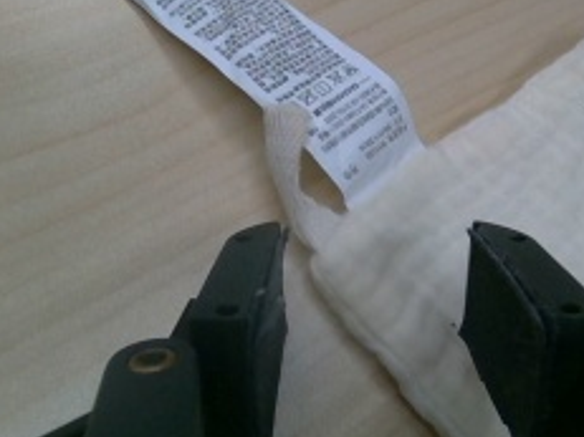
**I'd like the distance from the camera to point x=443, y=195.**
approximately 13 cm

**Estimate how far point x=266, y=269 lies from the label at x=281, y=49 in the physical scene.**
approximately 8 cm

